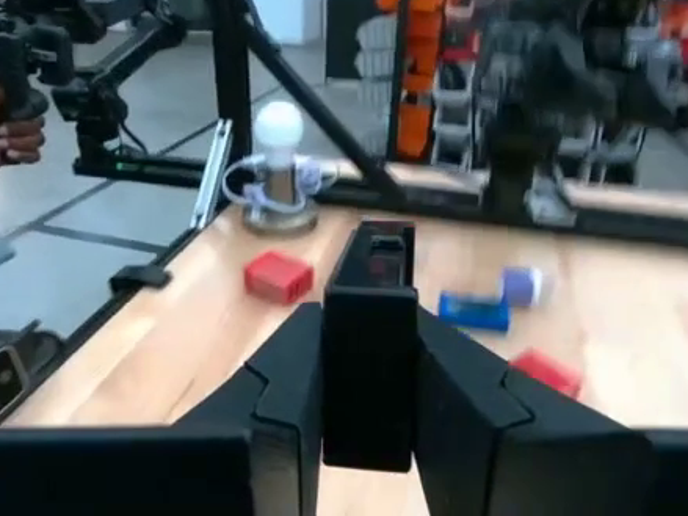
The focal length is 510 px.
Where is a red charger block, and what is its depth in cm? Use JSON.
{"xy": [278, 273], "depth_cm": 49.5}
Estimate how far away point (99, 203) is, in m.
2.682
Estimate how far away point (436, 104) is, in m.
2.470
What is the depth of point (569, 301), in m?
0.498
